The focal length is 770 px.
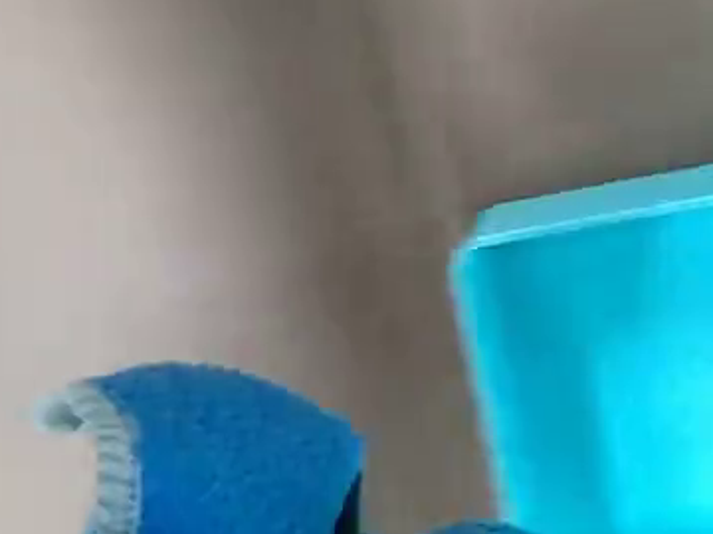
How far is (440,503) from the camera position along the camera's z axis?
437mm

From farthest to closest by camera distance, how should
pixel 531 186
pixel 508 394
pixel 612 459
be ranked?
pixel 612 459 → pixel 531 186 → pixel 508 394

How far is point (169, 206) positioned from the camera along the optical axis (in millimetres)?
411

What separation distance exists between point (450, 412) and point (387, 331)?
0.057 meters

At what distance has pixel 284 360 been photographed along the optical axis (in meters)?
0.426

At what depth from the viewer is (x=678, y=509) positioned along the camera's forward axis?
41.0 cm

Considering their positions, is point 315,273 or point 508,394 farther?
point 315,273

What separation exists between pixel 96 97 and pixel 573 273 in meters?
0.262

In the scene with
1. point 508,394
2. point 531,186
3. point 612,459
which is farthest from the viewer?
point 612,459

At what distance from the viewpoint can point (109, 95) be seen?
39.9 centimetres

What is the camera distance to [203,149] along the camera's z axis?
1.312 ft

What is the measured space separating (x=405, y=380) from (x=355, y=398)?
3.0cm

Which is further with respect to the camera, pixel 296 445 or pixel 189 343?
pixel 189 343

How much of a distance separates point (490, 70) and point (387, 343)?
151mm

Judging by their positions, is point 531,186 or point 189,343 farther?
point 189,343

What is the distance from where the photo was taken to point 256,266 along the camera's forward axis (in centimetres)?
41.4

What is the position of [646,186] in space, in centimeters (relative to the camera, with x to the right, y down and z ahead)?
(13.0, -3.6, 34.3)

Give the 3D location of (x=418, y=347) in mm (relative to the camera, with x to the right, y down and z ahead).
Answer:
(33, 43, 412)

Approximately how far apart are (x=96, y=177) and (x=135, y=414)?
12.46 inches

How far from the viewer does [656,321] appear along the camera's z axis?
387 mm

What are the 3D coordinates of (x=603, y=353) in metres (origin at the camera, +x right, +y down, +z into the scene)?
(0.126, 0.044, 0.394)

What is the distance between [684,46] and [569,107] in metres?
0.058

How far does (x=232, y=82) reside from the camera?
0.388 m
